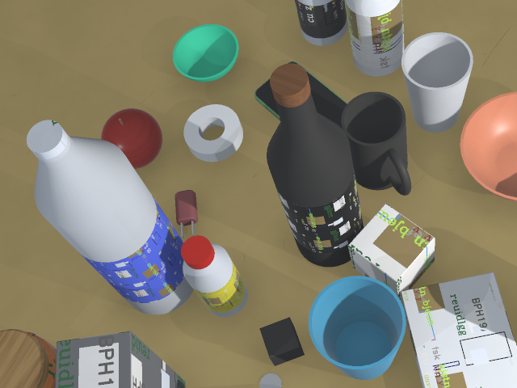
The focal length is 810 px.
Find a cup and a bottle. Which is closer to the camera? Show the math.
Cup: pixel (436, 70), depth: about 90.7 cm
Bottle: pixel (213, 276), depth: about 78.5 cm
Comparison: 78.5 < 90.7
Closer: bottle
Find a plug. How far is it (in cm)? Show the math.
Pixel: (186, 209)
Opposite edges: (176, 214), (197, 213)
Span in the image = sqrt((197 - 176)^2 + (214 - 213)^2) = 21 px
Actual span: about 2.3 cm
Distance from the camera = focal length * actual span / span in the image = 810 * 2.3 / 21 = 88.7 cm
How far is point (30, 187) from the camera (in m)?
0.99
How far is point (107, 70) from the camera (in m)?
1.05
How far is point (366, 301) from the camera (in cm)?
80.0
